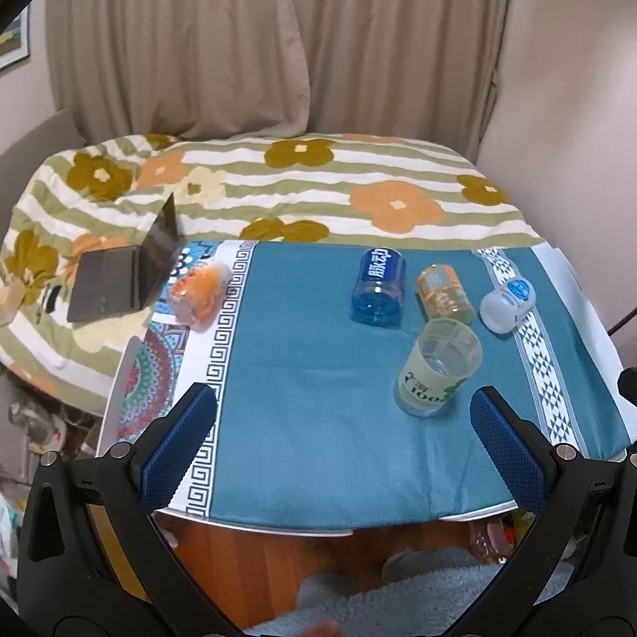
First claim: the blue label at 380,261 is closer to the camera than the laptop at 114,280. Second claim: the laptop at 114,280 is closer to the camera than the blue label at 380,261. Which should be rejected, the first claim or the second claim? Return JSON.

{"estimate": "the second claim"}

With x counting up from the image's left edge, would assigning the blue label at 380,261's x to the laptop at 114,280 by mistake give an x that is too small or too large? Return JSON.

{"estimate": "too large"}

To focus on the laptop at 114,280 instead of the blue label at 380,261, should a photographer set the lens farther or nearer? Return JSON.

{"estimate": "farther"}

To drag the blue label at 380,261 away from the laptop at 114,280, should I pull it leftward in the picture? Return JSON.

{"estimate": "no"}

